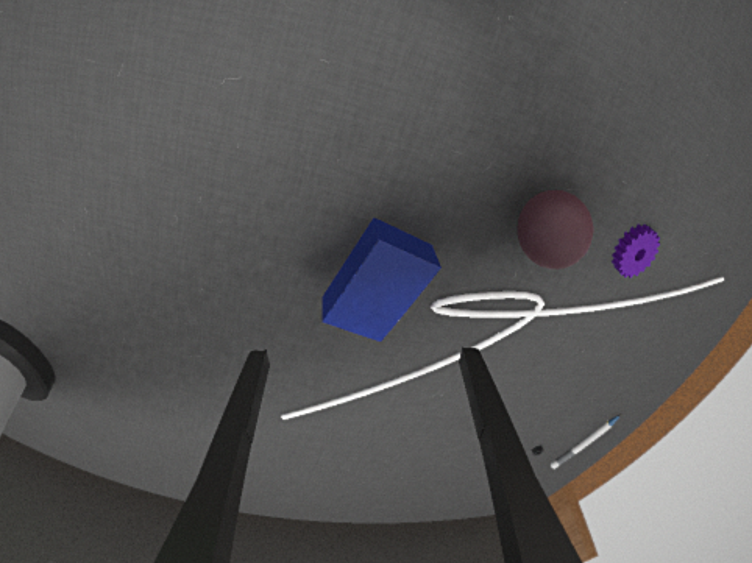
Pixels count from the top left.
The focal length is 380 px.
Operator: Could you say whether the gear or the pen is closer to the end effector tips? Answer in JSON.
Robot: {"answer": "gear"}
Operator: Could you say whether the block at pixel (379,281) or the ball is closer to the end effector tips? Answer in JSON.
Robot: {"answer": "block"}
Operator: How far in front of the tool tip does pixel (627,326) sit along the approach axis, ignoring sideways offset (centimeters)? Answer in JSON.
Robot: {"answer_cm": 8.3}
